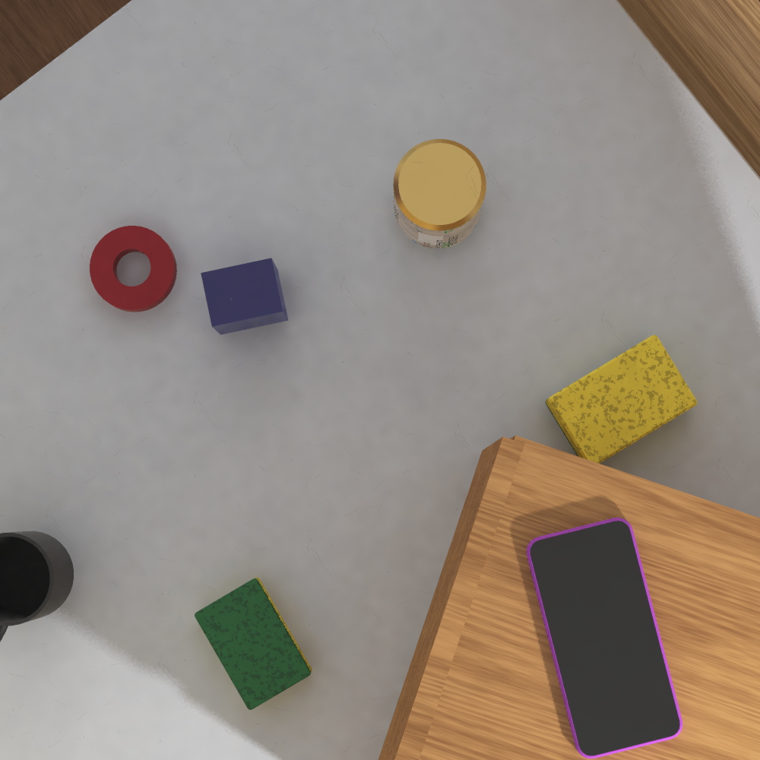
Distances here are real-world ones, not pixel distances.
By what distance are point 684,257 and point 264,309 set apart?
36.4 centimetres

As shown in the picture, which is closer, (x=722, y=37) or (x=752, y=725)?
(x=752, y=725)

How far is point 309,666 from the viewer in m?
1.505

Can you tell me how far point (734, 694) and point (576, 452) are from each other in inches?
14.11

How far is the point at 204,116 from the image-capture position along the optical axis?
1.549 m

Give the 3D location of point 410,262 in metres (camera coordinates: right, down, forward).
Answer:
(0.026, -0.100, 1.538)

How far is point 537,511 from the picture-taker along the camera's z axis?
1206 millimetres

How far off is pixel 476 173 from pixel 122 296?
1.052 ft

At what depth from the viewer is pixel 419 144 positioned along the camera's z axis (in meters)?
1.436

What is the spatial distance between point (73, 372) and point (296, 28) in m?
0.352

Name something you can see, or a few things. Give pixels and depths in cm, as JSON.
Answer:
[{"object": "block", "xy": [244, 296], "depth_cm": 146.6}]

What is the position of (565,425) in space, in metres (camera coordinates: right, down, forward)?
(0.153, 0.038, 1.487)

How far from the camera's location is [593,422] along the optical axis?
1486 millimetres

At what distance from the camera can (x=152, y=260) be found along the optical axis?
1522 millimetres

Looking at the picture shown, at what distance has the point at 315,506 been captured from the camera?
5.002 feet

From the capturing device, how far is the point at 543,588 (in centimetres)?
119.4

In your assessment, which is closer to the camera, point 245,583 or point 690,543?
point 690,543
